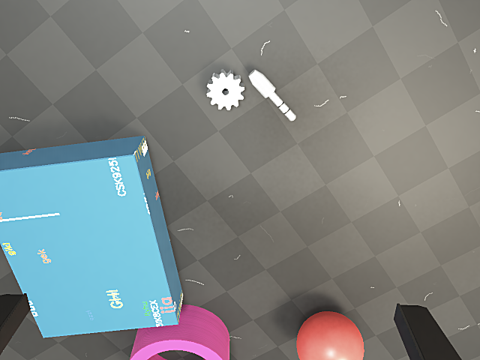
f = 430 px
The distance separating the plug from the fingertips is 0.241 m.
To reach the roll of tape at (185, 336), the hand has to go left.
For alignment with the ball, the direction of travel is right.
